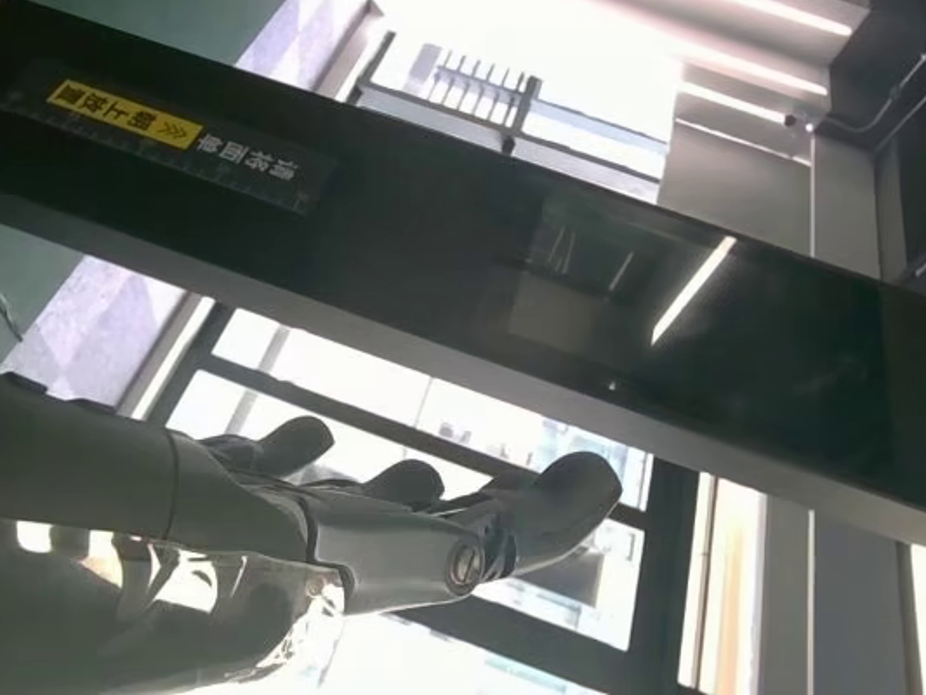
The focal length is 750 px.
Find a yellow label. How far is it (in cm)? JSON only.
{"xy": [77, 96], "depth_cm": 45.4}
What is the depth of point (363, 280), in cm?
40.5
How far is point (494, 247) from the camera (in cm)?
42.6
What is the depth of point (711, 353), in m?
0.406
